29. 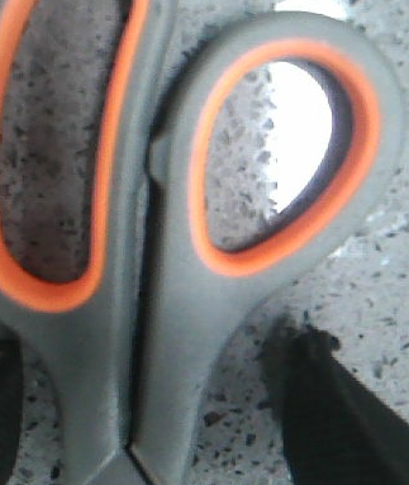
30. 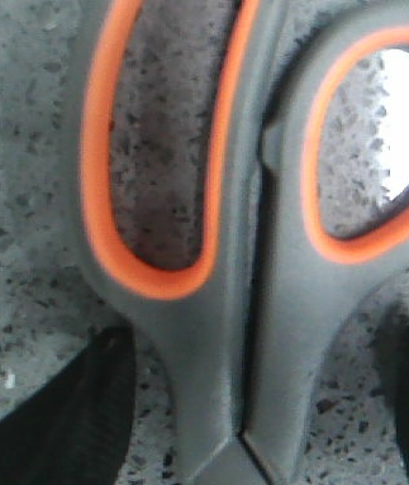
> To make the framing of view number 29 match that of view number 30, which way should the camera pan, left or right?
left
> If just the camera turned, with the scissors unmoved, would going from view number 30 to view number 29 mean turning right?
yes
